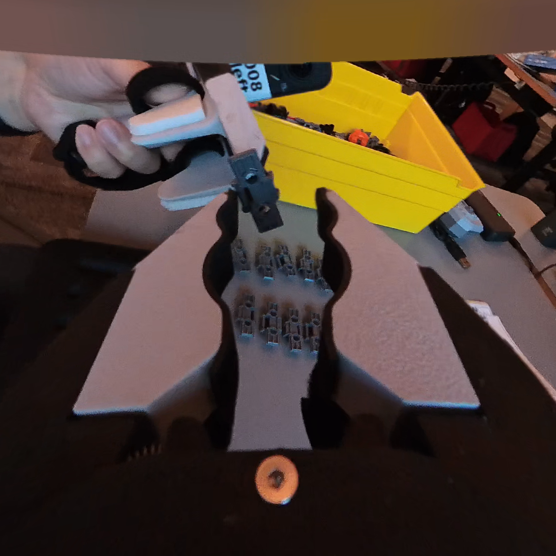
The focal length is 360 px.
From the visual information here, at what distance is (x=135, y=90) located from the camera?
6.46 inches

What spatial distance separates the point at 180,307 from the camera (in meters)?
0.085

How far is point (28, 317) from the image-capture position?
0.219 metres

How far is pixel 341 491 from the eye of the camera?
0.054 metres

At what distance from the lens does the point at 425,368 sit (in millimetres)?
72

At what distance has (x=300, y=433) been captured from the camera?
26.7 cm

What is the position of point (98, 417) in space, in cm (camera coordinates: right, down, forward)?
(-3.1, 2.3, 6.7)

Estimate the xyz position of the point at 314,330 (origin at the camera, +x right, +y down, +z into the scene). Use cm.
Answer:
(3.0, 4.1, 31.3)

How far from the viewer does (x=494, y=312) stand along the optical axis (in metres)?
0.439

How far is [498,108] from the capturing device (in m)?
3.008

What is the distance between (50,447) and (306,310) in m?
0.274

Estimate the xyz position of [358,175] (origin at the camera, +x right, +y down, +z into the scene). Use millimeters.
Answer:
(83, -109, 364)

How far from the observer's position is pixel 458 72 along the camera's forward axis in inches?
103.80

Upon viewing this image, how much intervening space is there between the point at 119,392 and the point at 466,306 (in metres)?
0.074

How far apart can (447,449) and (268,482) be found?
1.11 inches
